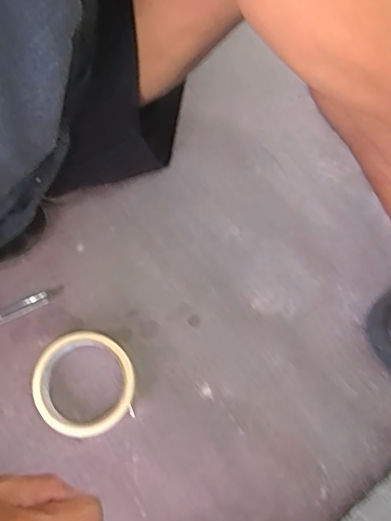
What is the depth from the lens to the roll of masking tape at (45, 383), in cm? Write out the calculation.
Edge pixels: (81, 330), (81, 439)
Actual span across the line of sight: about 10.5 cm
Span in pixels = 439 - 330 = 109 px
Focal length: about 490 px
Depth = focal length * actual span / span in pixels = 490 * 10.5 / 109 = 47.2 cm
